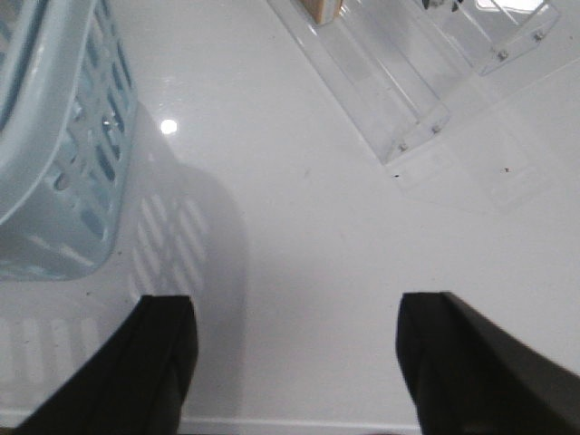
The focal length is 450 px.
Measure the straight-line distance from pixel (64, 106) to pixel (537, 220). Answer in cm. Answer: ~33.2cm
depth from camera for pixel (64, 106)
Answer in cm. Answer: ~17.0cm
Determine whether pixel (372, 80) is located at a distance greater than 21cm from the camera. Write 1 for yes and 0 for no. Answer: 1
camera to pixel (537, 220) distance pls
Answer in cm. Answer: ~34.7cm
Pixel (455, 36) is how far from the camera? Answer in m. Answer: ~0.332m
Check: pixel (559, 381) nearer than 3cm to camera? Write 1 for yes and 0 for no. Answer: 0
